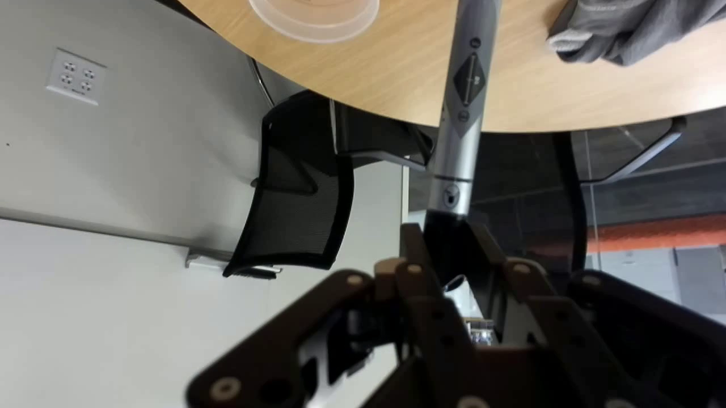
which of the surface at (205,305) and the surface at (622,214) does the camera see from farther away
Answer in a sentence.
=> Of the surface at (205,305) and the surface at (622,214), the more distant from the viewpoint is the surface at (622,214).
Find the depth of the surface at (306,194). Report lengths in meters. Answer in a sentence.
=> Relative to the camera, the surface at (306,194) sits at a depth of 1.24 m.
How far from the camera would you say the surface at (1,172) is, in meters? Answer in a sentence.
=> The surface at (1,172) sits 0.99 m from the camera.
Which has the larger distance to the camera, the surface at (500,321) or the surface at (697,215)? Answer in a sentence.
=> Of the surface at (500,321) and the surface at (697,215), the one farther from the camera is the surface at (697,215).
